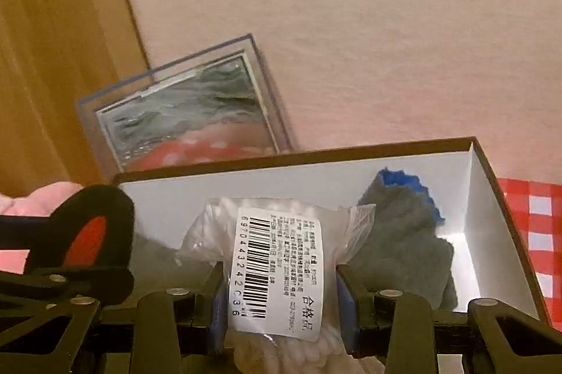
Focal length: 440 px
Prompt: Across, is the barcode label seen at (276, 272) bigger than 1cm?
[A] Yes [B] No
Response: A

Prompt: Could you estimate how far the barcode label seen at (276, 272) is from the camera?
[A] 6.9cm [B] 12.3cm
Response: B

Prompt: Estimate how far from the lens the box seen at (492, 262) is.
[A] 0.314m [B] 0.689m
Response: A

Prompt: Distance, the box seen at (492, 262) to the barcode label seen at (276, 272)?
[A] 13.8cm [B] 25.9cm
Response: B

